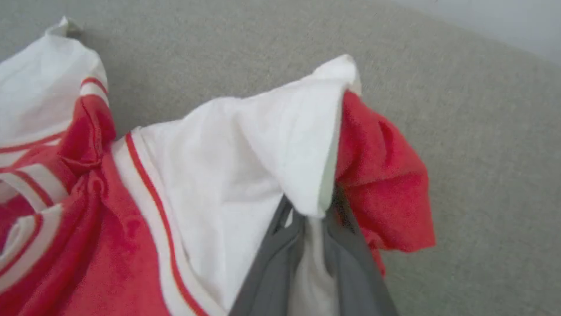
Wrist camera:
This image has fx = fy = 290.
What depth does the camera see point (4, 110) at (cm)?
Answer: 19.2cm.
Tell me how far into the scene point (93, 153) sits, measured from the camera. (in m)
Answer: 0.178m.
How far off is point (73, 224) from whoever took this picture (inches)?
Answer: 6.4in.
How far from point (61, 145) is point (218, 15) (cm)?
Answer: 15.0cm.
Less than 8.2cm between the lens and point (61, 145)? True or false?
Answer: False.
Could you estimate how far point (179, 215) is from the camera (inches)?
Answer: 5.7in.
